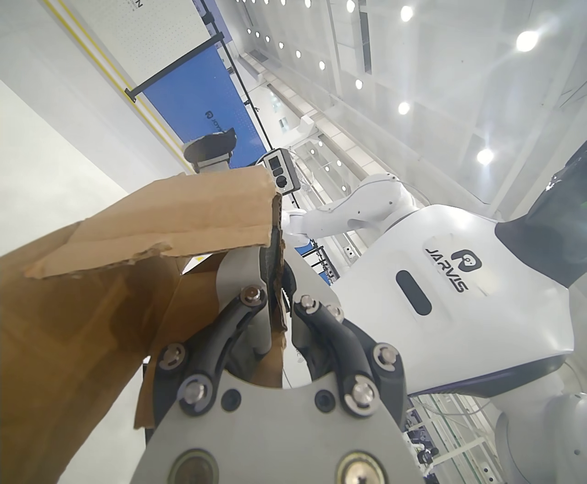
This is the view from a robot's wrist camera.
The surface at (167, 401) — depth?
6.1 cm
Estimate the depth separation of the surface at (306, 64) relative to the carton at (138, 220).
561.3 cm
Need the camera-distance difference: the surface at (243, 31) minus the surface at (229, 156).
543.3 cm
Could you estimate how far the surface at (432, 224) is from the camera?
34.1 cm
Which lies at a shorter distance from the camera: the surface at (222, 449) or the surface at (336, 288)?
the surface at (222, 449)
